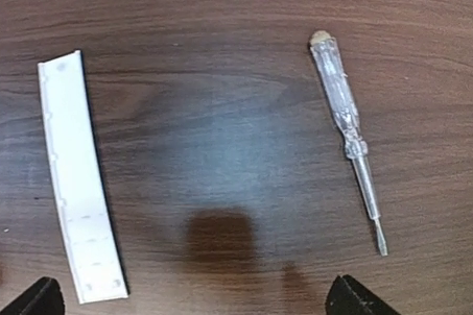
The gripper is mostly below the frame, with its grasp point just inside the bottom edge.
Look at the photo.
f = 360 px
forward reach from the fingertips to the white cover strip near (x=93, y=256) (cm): 7.2
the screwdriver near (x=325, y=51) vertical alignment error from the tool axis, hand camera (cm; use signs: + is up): 4.3
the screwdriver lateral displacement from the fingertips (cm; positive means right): 7.4
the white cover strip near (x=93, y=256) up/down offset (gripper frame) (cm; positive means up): -6.0
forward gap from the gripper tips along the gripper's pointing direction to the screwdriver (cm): 12.5
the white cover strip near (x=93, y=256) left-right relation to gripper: left
